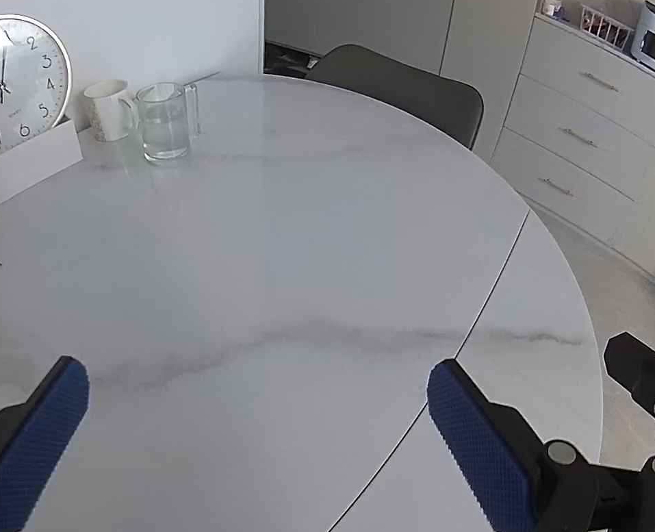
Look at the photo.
Q1. how far the spot at pixel column 92, row 113 from the white mug seen at column 109, row 111
Report lengths in centimetres. Answer in JSON.
A1. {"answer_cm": 4.9}

Q2. how far the spot at pixel column 22, row 435 from the grey chair seen at column 402, row 87
Report lengths in centimetres. Answer in JSON.
A2. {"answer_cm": 99.9}

Q3. how far the round white marble table seen at column 265, row 251 from the clock seen at column 3, row 85
Report lengths in centimetres. Answer in JSON.
A3. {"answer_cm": 53.2}

